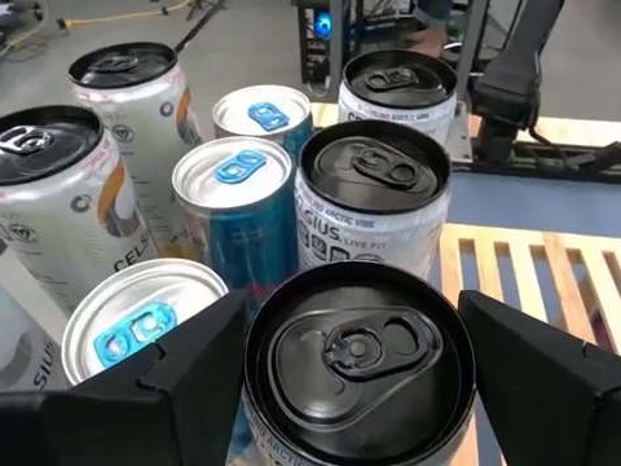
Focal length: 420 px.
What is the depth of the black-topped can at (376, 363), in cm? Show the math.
Real size ≈ 5.0 cm
Opposite edges: (245, 363), (474, 363)
Apparent size = 474 − 245 = 229 px
Depth = focal length × real size / apparent size = 420 × 5.0 / 229 = 9.2 cm
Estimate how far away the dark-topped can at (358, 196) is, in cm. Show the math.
Real size ≈ 5.5 cm
Opposite edges: (296, 192), (449, 202)
Apparent size = √((449 − 296)² + (202 − 192)²) = 153 px
Depth = focal length × real size / apparent size = 420 × 5.5 / 153 = 15.1 cm
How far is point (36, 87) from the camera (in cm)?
259.2
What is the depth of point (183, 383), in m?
0.064
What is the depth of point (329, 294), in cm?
10.6
